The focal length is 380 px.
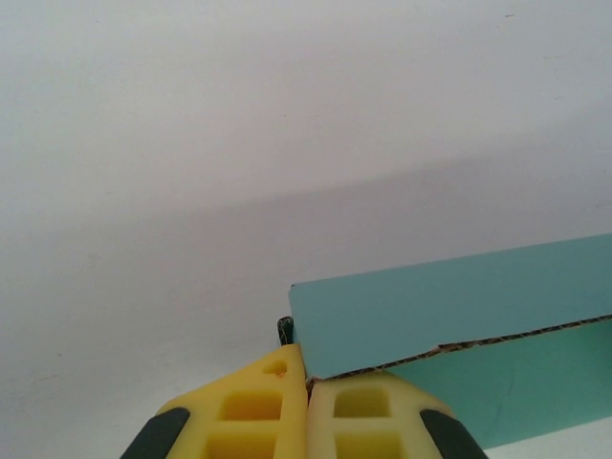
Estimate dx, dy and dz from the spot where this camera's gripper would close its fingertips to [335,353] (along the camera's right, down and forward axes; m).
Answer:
(0.005, -0.008, -0.013)

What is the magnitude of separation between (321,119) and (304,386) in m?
0.19

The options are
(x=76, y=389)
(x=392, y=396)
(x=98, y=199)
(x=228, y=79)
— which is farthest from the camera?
(x=228, y=79)

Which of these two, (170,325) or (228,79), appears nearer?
(170,325)

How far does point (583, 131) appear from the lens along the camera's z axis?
247 millimetres

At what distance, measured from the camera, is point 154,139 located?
21.5cm

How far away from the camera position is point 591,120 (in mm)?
251

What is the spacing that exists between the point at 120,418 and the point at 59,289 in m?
0.07

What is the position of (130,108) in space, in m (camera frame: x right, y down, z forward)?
(-0.101, -0.071, 0.219)

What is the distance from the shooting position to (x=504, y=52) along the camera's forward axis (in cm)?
25.9

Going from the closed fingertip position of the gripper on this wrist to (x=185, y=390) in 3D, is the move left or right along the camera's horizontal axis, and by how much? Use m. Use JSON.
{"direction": "left", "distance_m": 0.059}

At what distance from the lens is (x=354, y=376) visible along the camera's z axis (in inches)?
2.98

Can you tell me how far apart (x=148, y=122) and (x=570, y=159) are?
265mm

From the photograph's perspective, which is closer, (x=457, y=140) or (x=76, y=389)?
(x=76, y=389)

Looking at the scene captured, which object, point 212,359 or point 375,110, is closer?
point 212,359

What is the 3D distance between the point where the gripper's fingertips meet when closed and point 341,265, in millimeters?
116

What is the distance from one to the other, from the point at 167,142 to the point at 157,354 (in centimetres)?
11.6

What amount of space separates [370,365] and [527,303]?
4.6cm

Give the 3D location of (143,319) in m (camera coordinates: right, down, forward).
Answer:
(-0.080, 0.046, 0.189)

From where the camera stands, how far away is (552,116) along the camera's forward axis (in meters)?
0.25

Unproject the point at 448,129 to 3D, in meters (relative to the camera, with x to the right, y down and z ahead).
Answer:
(0.093, -0.063, 0.237)

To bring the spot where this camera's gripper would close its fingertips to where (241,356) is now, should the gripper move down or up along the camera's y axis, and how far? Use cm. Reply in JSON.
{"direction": "down", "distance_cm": 2.9}

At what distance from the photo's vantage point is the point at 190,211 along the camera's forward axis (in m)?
0.21

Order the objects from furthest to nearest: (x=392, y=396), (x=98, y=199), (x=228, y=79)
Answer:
(x=228, y=79)
(x=98, y=199)
(x=392, y=396)

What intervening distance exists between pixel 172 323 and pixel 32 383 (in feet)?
0.23

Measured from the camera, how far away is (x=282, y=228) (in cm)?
20.9

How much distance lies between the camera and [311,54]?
0.24 m
